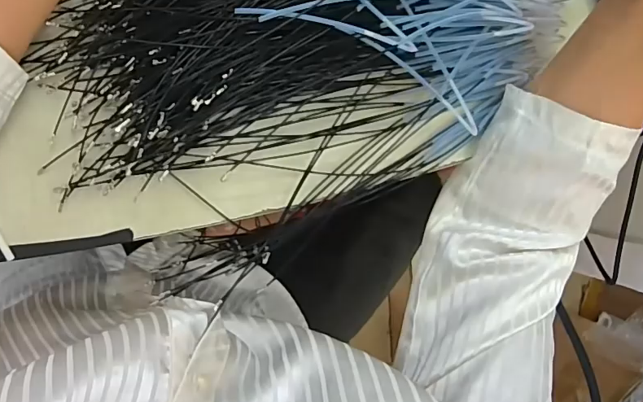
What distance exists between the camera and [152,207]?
0.790 ft

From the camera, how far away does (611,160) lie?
0.250 m

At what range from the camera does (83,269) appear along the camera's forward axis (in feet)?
1.319

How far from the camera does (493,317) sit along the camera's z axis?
0.865 feet

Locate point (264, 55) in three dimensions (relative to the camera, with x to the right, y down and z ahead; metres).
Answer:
(-0.027, -0.070, 0.232)

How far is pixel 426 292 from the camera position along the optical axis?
298 millimetres

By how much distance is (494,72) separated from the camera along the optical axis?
0.289m

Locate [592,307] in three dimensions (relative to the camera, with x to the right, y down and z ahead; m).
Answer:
(0.835, 0.353, 1.342)

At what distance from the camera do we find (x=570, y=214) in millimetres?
267

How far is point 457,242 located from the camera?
289mm

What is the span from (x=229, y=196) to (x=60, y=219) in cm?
8.7

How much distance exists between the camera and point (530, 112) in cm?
26.5

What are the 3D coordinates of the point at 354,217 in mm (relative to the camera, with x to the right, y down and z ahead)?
(39, 20, 594)
